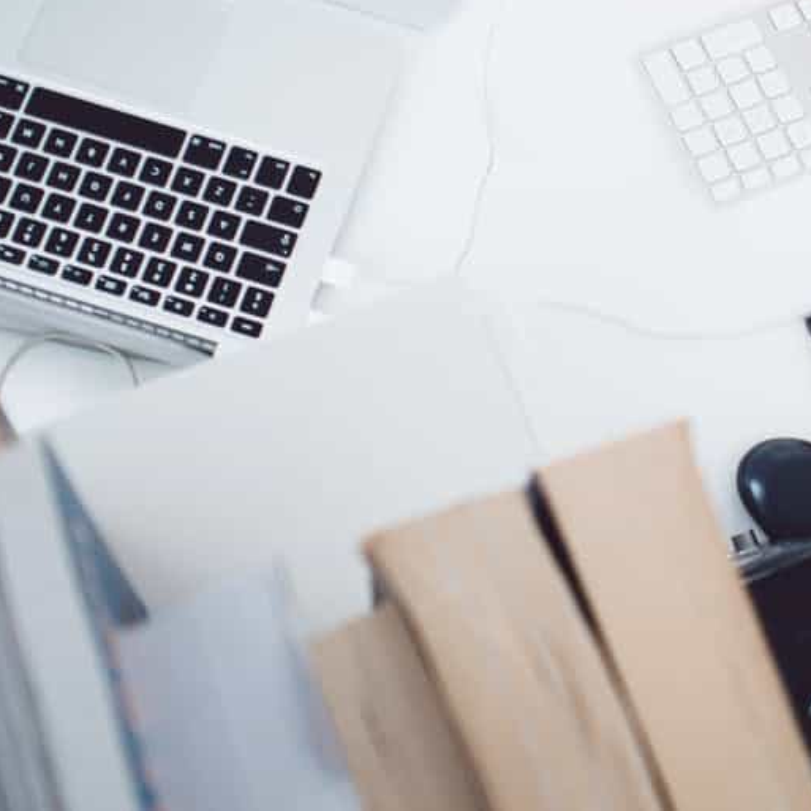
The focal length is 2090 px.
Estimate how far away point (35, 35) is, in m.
1.207
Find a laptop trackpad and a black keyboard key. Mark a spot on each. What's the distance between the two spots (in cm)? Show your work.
Laptop trackpad: at (127, 33), depth: about 121.8 cm
Black keyboard key: at (105, 122), depth: about 119.3 cm
Gap across the image: about 5.4 cm
Depth gap = 121.8 - 119.3 = 2.5 cm
Total distance = sqrt(gap across the image^2 + depth gap^2) = sqrt(5.4^2 + 2.5^2) = 6.0 cm
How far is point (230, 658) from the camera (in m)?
0.899
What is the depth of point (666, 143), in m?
1.263
